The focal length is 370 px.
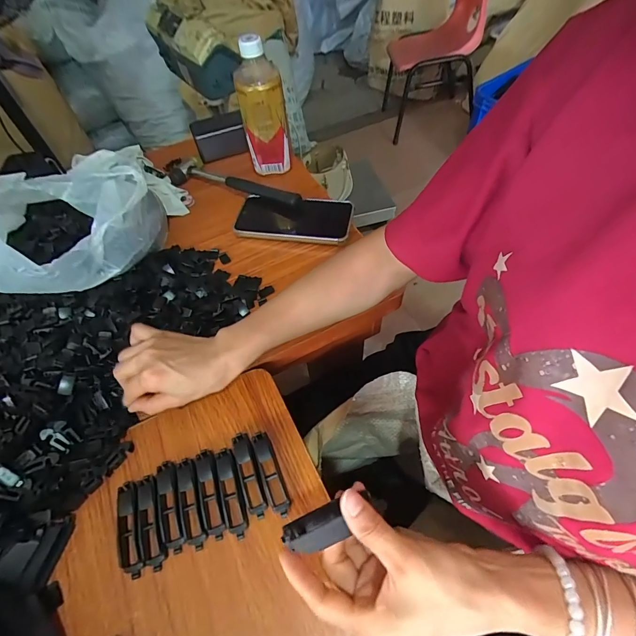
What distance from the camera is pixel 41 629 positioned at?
288 millimetres

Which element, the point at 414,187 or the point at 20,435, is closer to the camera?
the point at 20,435

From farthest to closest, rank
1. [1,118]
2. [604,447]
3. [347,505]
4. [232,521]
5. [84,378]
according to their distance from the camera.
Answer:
[1,118] → [84,378] → [232,521] → [347,505] → [604,447]

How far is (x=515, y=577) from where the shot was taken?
0.754 ft

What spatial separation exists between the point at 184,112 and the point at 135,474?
1378 mm

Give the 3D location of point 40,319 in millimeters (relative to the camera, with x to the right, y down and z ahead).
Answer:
(-310, 1, 407)

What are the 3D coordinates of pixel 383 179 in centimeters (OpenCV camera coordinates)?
(26.2, -54.9, 144.9)

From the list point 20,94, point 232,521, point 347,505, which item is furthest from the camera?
point 20,94

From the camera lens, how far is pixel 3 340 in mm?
398

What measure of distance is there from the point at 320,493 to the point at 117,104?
5.213 feet

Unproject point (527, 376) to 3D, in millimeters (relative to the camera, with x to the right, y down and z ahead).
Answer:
(124, 34, 217)

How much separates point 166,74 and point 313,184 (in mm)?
1026

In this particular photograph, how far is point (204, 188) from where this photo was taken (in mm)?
593

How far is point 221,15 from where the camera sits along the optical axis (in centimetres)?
122.2

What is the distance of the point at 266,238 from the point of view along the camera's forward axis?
518 mm

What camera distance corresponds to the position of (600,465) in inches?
7.76

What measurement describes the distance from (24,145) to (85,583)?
1.098m

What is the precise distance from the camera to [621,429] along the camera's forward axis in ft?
0.596

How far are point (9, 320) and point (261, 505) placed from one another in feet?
1.138

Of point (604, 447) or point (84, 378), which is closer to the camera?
point (604, 447)

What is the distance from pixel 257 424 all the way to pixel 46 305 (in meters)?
0.278

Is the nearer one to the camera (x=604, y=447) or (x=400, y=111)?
(x=604, y=447)

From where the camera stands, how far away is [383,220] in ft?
3.998
